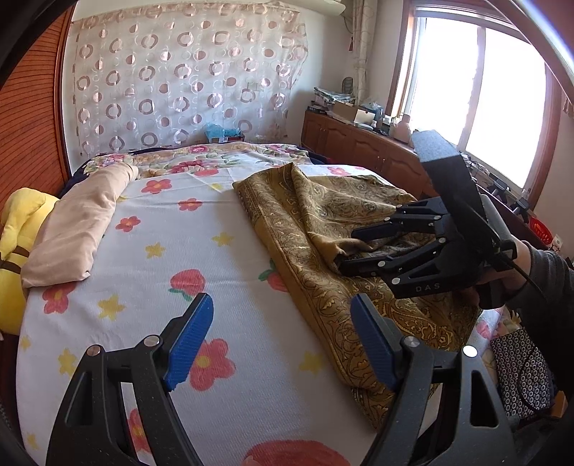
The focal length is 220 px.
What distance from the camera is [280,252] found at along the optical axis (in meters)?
0.218

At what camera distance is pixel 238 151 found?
1215 mm

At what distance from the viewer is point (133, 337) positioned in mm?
132

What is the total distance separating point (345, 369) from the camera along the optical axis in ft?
0.432

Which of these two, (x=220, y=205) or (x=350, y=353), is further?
(x=220, y=205)

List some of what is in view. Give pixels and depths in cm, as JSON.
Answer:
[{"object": "bed", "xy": [161, 251], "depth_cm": 20.8}]

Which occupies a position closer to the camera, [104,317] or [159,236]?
[104,317]

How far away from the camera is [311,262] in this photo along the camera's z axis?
0.210 metres

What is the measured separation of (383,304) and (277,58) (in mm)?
2146

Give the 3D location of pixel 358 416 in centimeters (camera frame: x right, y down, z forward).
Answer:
(5.4, 12.3, 11.2)

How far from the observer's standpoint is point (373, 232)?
0.243 metres

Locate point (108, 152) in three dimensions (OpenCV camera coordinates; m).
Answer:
(-1.511, -0.773, 1.385)

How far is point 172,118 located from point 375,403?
2.063 m

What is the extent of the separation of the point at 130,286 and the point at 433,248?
27.2 cm

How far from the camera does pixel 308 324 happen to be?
0.564 ft

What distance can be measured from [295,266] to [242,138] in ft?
5.860

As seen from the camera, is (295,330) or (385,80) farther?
(385,80)

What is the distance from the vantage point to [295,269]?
0.199 metres
